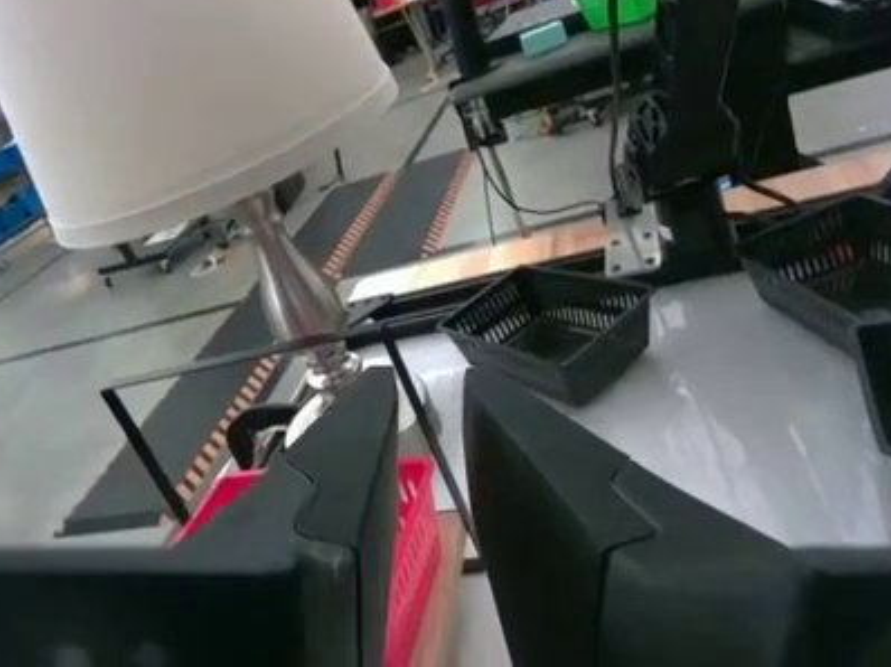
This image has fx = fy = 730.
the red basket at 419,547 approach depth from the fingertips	20.8 centimeters
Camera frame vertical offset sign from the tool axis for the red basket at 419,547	down
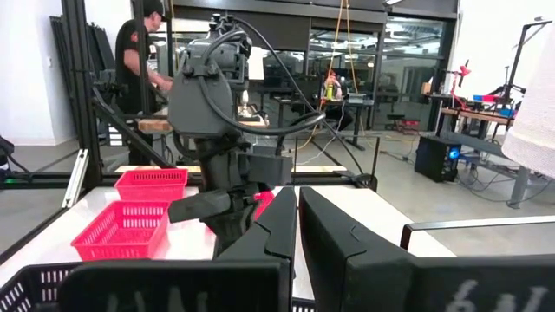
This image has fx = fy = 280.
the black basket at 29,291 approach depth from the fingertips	17.1 centimeters
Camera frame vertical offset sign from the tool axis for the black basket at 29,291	down
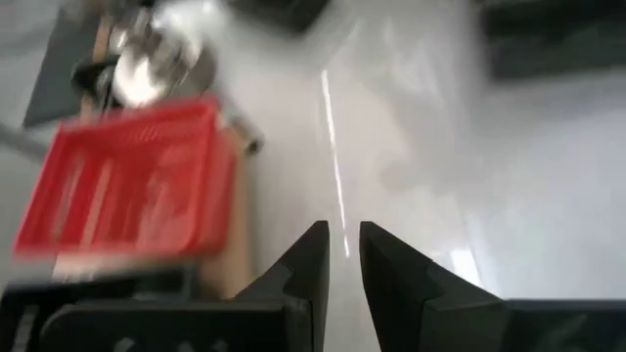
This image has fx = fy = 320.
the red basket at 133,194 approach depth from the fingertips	18.8 centimeters
